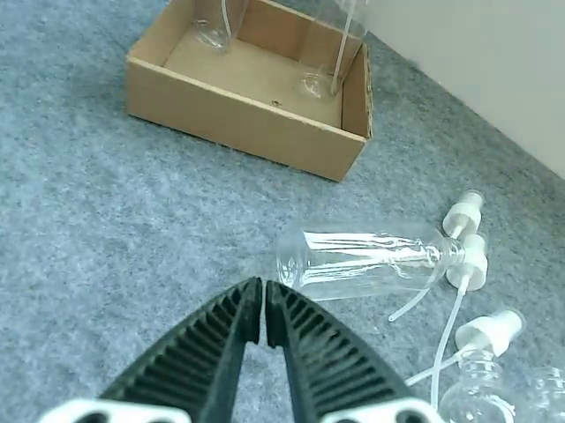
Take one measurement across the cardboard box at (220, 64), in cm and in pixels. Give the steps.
Physical size ≈ 15.7 cm
Edge pixels: (140, 38), (370, 113)
Size in pixels = √((370 − 140)² + (113 − 38)²) = 242 px
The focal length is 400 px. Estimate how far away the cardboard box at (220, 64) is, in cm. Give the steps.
Distance = focal length × physical size / size in pixels = 400 × 15.7 / 242 = 26.0 cm
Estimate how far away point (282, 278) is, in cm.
21.9
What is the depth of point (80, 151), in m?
0.230
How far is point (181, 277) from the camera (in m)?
0.201
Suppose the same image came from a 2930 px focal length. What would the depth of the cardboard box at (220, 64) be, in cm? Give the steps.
Distance = focal length × physical size / size in pixels = 2930 × 15.7 / 242 = 190.1 cm
